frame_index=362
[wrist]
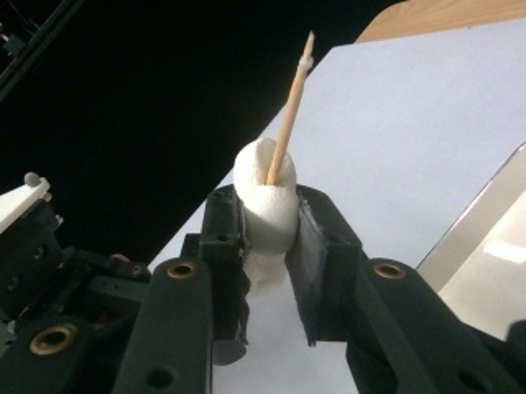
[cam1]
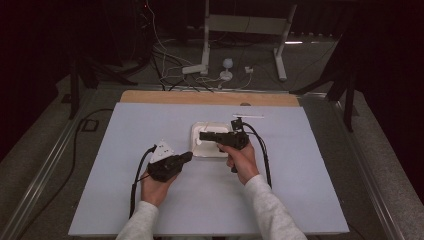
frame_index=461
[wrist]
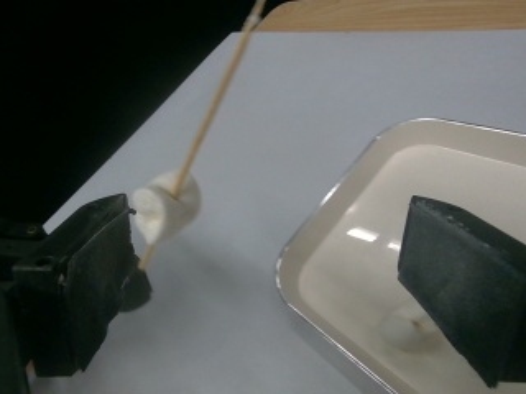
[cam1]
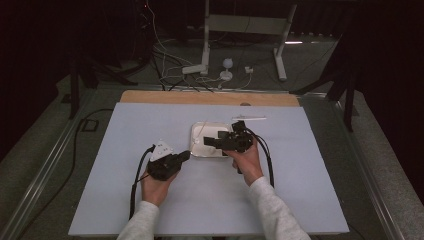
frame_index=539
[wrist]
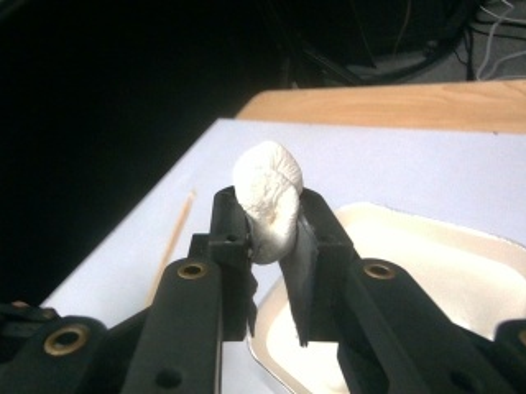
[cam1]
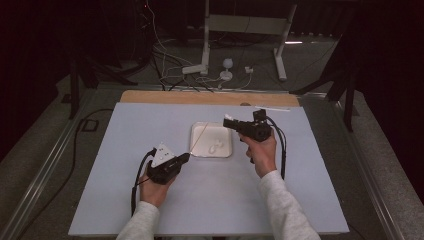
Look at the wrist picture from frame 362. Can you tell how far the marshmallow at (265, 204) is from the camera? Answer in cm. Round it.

Looks like 9 centimeters.

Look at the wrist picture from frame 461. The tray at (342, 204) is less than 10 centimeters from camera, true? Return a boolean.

False

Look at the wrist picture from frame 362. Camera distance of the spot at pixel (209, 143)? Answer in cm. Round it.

The depth is 104 centimeters.

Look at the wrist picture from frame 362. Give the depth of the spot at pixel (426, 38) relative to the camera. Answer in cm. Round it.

Looks like 38 centimeters.

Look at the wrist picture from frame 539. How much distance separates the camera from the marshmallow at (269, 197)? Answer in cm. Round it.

Close to 9 centimeters.

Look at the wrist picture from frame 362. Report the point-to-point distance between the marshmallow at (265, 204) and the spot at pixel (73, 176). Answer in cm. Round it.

roughly 97 centimeters

